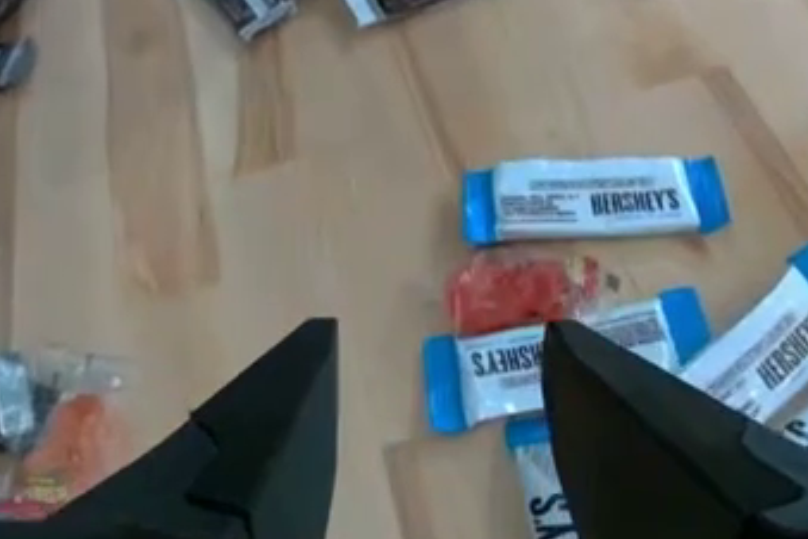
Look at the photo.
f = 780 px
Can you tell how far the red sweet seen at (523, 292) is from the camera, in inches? I'd estimate 10.3 in.
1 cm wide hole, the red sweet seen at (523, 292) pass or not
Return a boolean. False
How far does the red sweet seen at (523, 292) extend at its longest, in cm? around 5.0 cm
